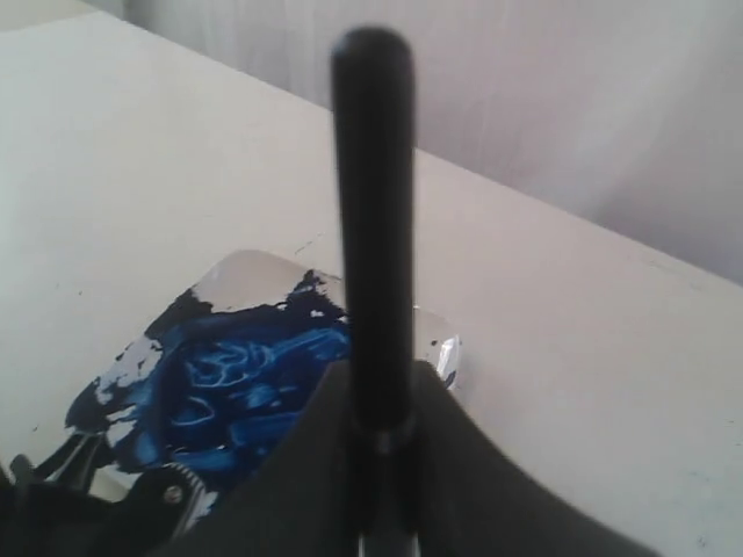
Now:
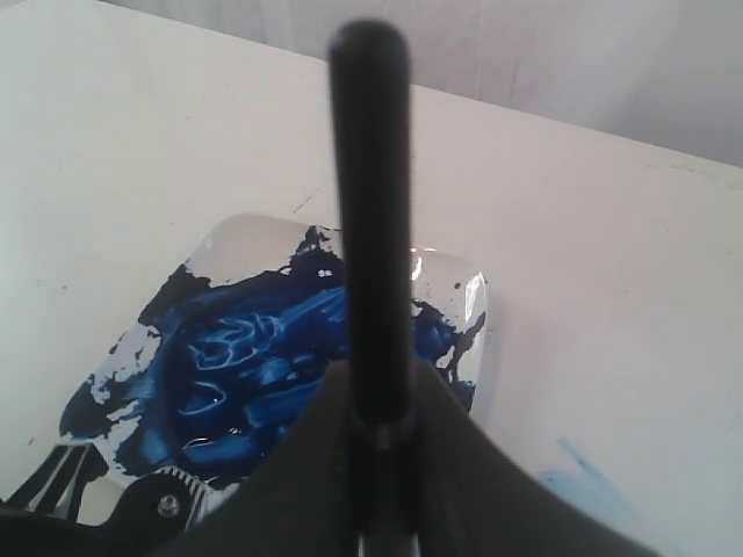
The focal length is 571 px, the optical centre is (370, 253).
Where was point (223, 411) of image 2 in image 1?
[210, 426]
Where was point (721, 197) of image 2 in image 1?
[678, 296]
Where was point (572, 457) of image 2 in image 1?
hidden
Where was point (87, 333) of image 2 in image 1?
[96, 338]
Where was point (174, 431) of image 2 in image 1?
[165, 438]
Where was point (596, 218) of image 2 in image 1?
[565, 299]
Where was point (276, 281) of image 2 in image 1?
[272, 315]
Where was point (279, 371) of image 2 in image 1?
[265, 397]
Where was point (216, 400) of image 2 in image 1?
[205, 416]
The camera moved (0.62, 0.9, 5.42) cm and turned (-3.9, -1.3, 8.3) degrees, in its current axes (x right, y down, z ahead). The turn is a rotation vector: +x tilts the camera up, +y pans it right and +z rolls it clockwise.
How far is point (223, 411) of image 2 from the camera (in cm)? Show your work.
In image 1: (210, 426)
Lens distortion: small
Without the rotation = (210, 426) rotated by (3.9, 1.3, -8.3) degrees = (250, 403)
Shift in x = 250 − 223 = 27 px
Pixels from centre = 250 − 370 = -120 px
Depth = (focal length × move right − pixels from centre × move ahead) ÷ shift = (571 × 0.62 − (-120) × 5.42) ÷ 27 = (354.02 − (-650.4)) ÷ 27 = 1004.42 ÷ 27 = 37.2 cm
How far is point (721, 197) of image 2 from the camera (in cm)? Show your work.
In image 1: (678, 296)
Lens distortion: small
Without the rotation = (678, 296) rotated by (3.9, 1.3, -8.3) degrees = (695, 211)
Shift in x = 695 − 721 = -26 px
Pixels from centre = 695 − 370 = 325 px
Depth = (focal length × move right − pixels from centre × move ahead) ÷ shift = (571 × 0.62 − 325 × 5.42) ÷ (-26) = (354.02 − 1761.5) ÷ (-26) = -1407.48 ÷ (-26) = 54.1 cm
